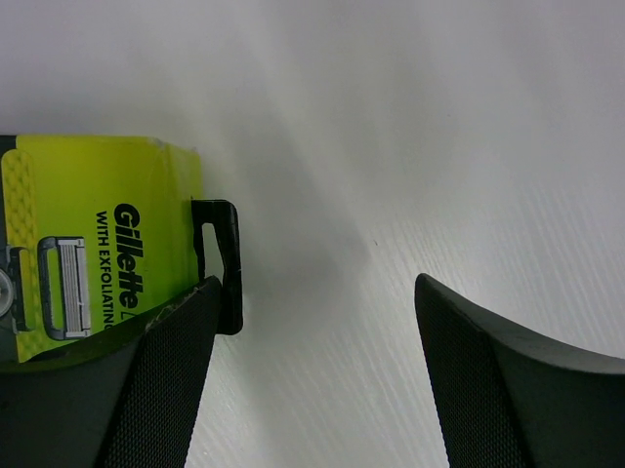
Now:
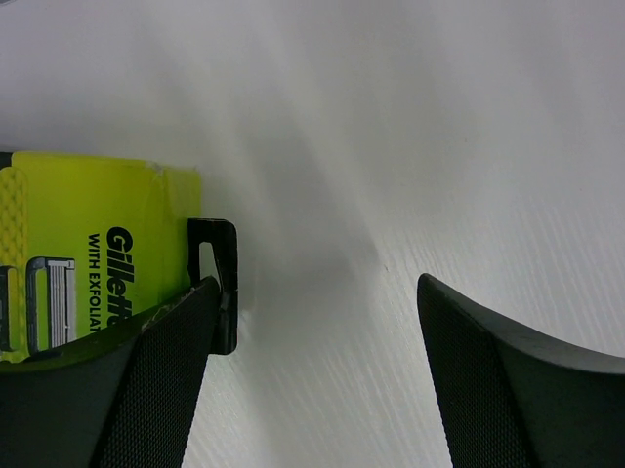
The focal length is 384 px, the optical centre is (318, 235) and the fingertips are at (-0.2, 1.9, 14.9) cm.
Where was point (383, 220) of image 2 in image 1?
[370, 214]
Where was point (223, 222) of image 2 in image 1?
[223, 203]
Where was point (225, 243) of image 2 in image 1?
[226, 224]
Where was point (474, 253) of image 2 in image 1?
[464, 243]
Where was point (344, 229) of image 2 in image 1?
[333, 222]
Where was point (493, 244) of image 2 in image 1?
[483, 233]
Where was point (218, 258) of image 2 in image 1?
[220, 239]
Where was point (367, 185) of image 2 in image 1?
[354, 178]
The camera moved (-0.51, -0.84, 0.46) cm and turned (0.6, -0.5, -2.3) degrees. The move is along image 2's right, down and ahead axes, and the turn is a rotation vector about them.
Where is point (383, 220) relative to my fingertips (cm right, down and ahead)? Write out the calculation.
In image 1: (370, 214)
Lens distortion: small
Without the rotation = (370, 214) rotated by (-0.6, 0.5, 2.3) degrees = (374, 220)
Shift in x = 374 - 383 = -9 px, too small to triangulate
Depth by eye ≈ 17.6 cm
Right of the camera = (x - centre x) · depth / focal length = (383 - 318) · 17.6 / 384 = 3.0 cm
Down from the camera = (y - centre y) · depth / focal length = (220 - 235) · 17.6 / 384 = -0.7 cm
From the fingertips = (right, down, depth) - fingertips = (3.0, -0.7, 17.6) - (-0.2, 1.9, 14.9) = (3.2, -2.6, 2.7) cm
Between the fingers? no
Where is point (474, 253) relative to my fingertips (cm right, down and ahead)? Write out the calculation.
In image 1: (464, 243)
Lens distortion: small
Without the rotation = (464, 243) rotated by (-0.6, 0.5, 2.3) degrees = (467, 253)
Shift in x = 467 - 474 = -7 px, too small to triangulate
Depth by eye ≈ 18.1 cm
Right of the camera = (x - centre x) · depth / focal length = (474 - 318) · 18.1 / 384 = 7.4 cm
Down from the camera = (y - centre y) · depth / focal length = (253 - 235) · 18.1 / 384 = 0.8 cm
From the fingertips = (right, down, depth) - fingertips = (7.4, 0.8, 18.1) - (-0.2, 1.9, 14.9) = (7.6, -1.1, 3.2) cm
Between the fingers? no
